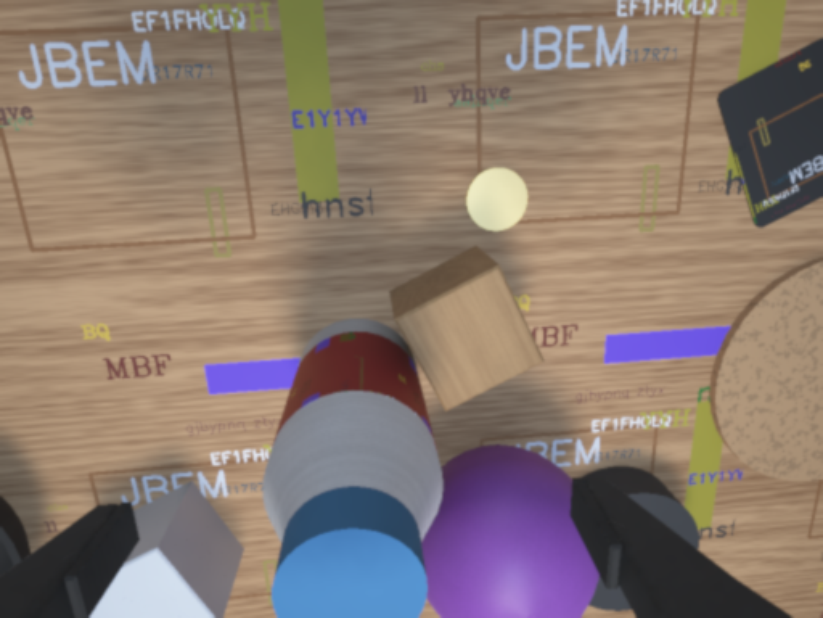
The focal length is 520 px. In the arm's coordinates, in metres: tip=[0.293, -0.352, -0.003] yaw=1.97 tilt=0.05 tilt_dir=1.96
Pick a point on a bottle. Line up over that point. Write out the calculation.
Bottle: at (352, 478)
Spot straight below the gripper: (356, 488)
Error right in the picture ≈ -0.001 m
Error up in the picture ≈ 0.000 m
Picture right, in the arm's axes = (cos(yaw), sin(yaw)) = (cos(1.97), sin(1.97)) = (-0.389, 0.921)
Picture up, in the arm's axes = (-sin(yaw), cos(yaw)) = (-0.921, -0.389)
Move = error right * picture right + error up * picture up = -0.001 * (-0.389, 0.921) + 0.000 * (-0.921, -0.389) = (0.000, -0.001) m
New position = tip + move = (0.293, -0.352) + (0.000, -0.001) = (0.293, -0.353) m
Length of the move = sqrt(0.000^2 + (-0.001)^2) = 0.001 m
Already lined up (within 0.02 m)? 0.001 < 0.02, so yes
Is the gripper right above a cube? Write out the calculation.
Cube: at (465, 327)
Spot straight below the gripper: (356, 488)
Error right in the picture ≈ 0.034 m
Error up in the picture ≈ 0.014 m
Picture right, in the arm's axes = (cos(yaw), sin(yaw)) = (cos(1.97), sin(1.97)) = (-0.389, 0.921)
Picture up, in the arm's axes = (-sin(yaw), cos(yaw)) = (-0.921, -0.389)
Move = error right * picture right + error up * picture up = 0.034 * (-0.389, 0.921) + 0.014 * (-0.921, -0.389) = (-0.026, 0.026) m
New position = tip + move = (0.293, -0.352) + (-0.026, 0.026) = (0.267, -0.326) m
Length of the move = sqrt((-0.026)^2 + 0.026^2) = 0.037 m
Lined up (within 0.02 m)? 0.037 >= 0.02, so no
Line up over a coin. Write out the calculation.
Coin: at (497, 198)
Spot straight below the gripper: (356, 488)
Error right in the picture ≈ 0.052 m
Error up in the picture ≈ 0.050 m
Picture right, in the arm's axes = (cos(yaw), sin(yaw)) = (cos(1.97), sin(1.97)) = (-0.389, 0.921)
Picture up, in the arm's axes = (-sin(yaw), cos(yaw)) = (-0.921, -0.389)
Move = error right * picture right + error up * picture up = 0.052 * (-0.389, 0.921) + 0.050 * (-0.921, -0.389) = (-0.066, 0.028) m
New position = tip + move = (0.293, -0.352) + (-0.066, 0.028) = (0.227, -0.324) m
Length of the move = sqrt((-0.066)^2 + 0.028^2) = 0.072 m
Already lined up (within 0.02 m)? 0.072 >= 0.02, so no
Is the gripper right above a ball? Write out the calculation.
Ball: at (507, 539)
Spot straight below the gripper: (356, 488)
Error right in the picture ≈ 0.042 m
Error up in the picture ≈ -0.047 m
Picture right, in the arm's axes = (cos(yaw), sin(yaw)) = (cos(1.97), sin(1.97)) = (-0.389, 0.921)
Picture up, in the arm's axes = (-sin(yaw), cos(yaw)) = (-0.921, -0.389)
Move = error right * picture right + error up * picture up = 0.042 * (-0.389, 0.921) + (-0.047) * (-0.921, -0.389) = (0.027, 0.057) m
New position = tip + move = (0.293, -0.352) + (0.027, 0.057) = (0.320, -0.295) m
Length of the move = sqrt(0.027^2 + 0.057^2) = 0.063 m
Lined up (within 0.02 m)? 0.063 >= 0.02, so no
